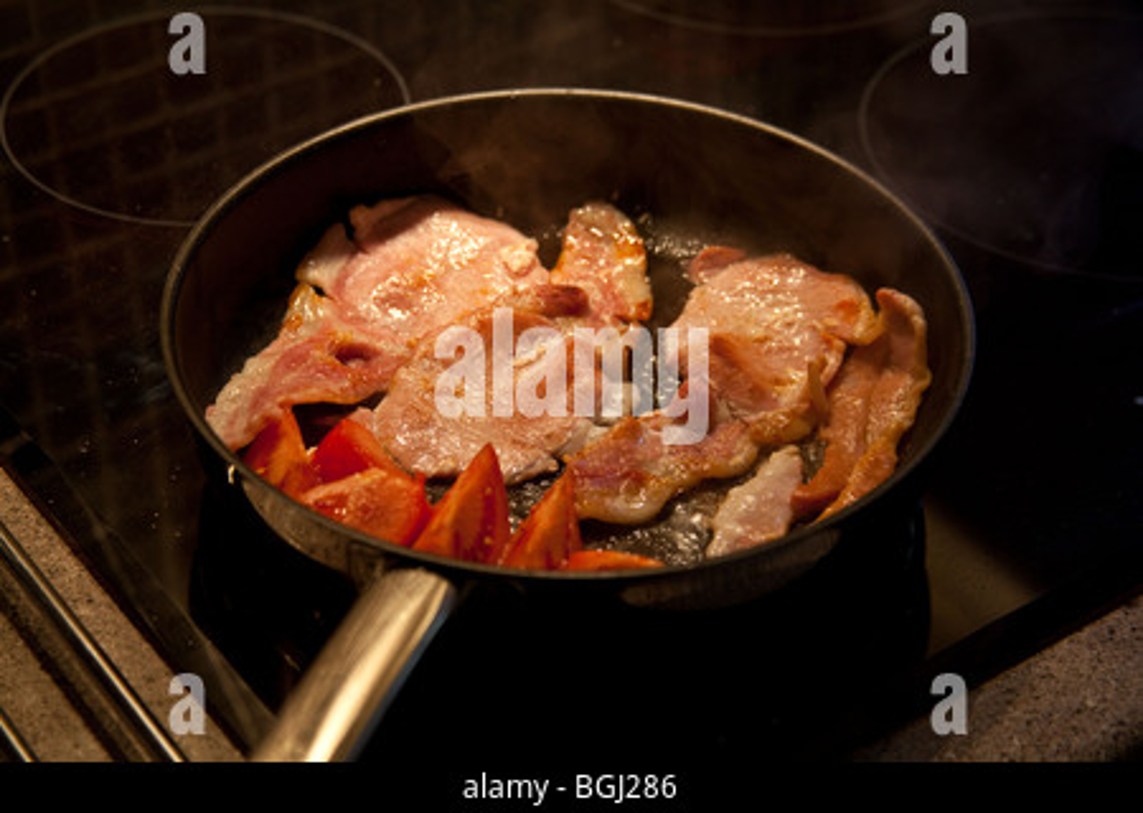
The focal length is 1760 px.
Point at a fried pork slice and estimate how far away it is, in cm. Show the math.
Position in the image: (374, 306)
Opposite edges: (209, 423), (496, 222)
Span in the image = √((496 − 209)² + (423 − 222)²) = 350 px
Real span ≈ 13.7 cm
Distance from the camera = focal length × real span / span in the image = 1760 × 13.7 / 350 = 68.9 cm
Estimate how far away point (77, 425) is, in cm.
62.6
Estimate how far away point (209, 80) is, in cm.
79.0
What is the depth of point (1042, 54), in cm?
82.7
